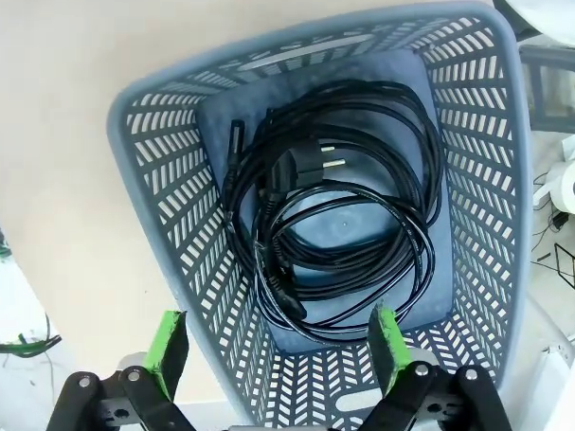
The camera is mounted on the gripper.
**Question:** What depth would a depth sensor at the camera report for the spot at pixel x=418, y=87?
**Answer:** 26.1 centimetres.

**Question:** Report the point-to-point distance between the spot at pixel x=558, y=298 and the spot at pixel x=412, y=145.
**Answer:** 169.2 centimetres.

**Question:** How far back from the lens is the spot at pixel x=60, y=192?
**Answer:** 30.8 centimetres.

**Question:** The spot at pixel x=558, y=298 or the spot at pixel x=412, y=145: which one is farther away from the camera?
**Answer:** The spot at pixel x=558, y=298.

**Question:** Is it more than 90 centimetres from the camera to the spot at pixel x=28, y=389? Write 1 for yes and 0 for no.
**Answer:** 1

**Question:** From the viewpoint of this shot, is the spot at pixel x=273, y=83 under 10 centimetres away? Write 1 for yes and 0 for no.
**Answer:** 0

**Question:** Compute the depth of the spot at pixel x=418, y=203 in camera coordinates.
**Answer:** 27.9 centimetres.

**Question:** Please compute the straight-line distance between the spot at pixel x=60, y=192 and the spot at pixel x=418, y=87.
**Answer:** 36.3 centimetres.

